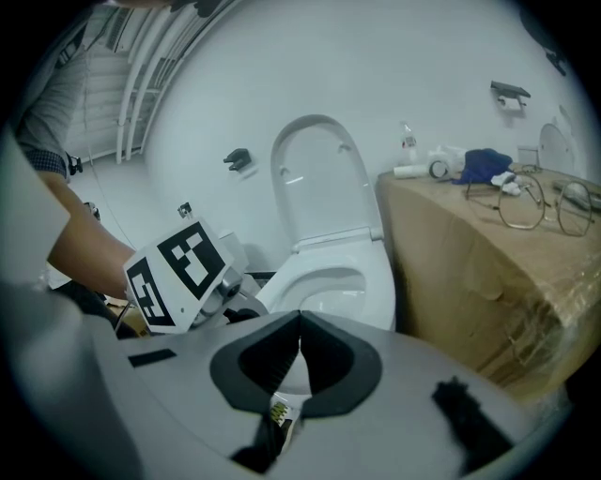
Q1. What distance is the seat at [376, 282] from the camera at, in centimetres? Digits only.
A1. 34.1

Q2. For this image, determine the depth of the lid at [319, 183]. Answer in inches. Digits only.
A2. 20.9

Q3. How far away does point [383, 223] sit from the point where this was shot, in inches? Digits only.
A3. 21.6

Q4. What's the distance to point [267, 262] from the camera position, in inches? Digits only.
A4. 50.3

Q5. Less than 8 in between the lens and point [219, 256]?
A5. yes

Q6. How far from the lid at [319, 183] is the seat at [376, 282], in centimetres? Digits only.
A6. 40.6

